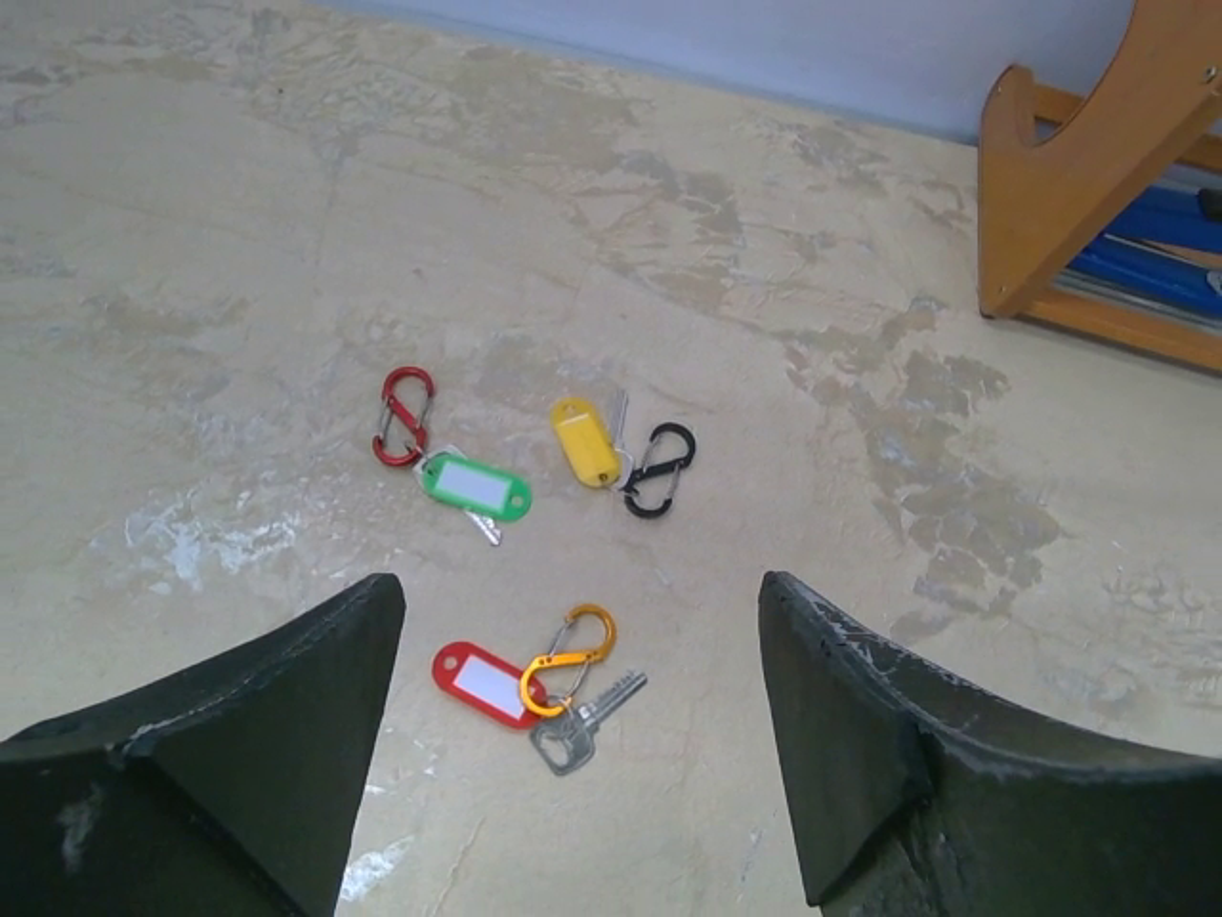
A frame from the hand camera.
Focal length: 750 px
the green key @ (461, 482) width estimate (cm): 2.1
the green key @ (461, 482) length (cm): 5.0
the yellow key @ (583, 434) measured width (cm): 2.2
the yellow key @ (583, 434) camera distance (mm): 348
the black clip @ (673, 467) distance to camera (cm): 34.9
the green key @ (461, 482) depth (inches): 13.0
